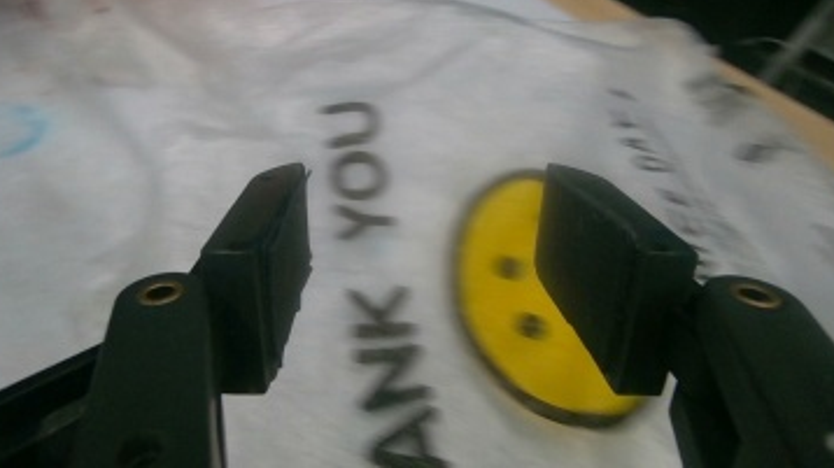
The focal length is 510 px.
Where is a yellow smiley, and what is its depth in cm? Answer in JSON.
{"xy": [525, 294], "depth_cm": 22.4}
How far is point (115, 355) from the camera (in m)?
0.057
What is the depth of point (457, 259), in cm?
23.8
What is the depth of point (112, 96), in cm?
28.7
